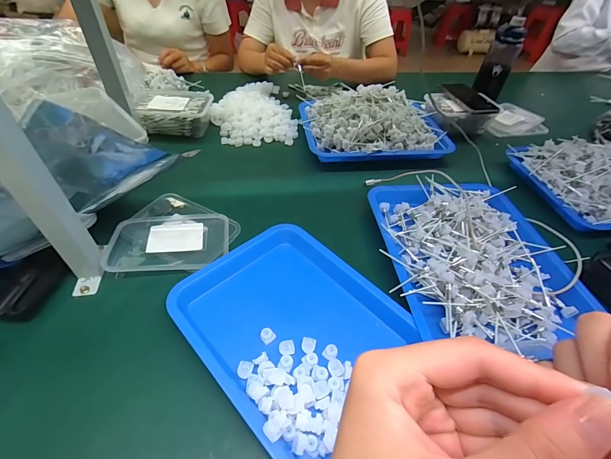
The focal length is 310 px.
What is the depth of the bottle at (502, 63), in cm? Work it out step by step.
Opposite edges: (520, 16), (484, 95)
Actual size ≈ 25.0 cm
Size in the image = sqrt((520 - 484)^2 + (95 - 16)^2) = 87 px
Distance from the camera = focal length * actual size / size in the image = 310 * 25.0 / 87 = 89.1 cm
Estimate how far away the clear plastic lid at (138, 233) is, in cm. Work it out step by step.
Opposite edges: (105, 248), (229, 242)
Actual size ≈ 19.5 cm
Size in the image = sqrt((229 - 105)^2 + (248 - 242)^2) = 124 px
Distance from the camera = focal length * actual size / size in the image = 310 * 19.5 / 124 = 48.8 cm
